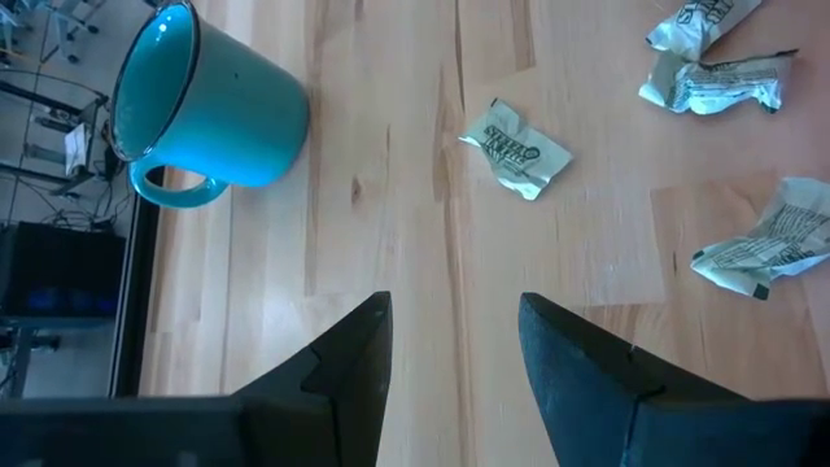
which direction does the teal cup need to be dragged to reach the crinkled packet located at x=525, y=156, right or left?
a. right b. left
a.
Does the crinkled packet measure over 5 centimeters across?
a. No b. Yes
a.
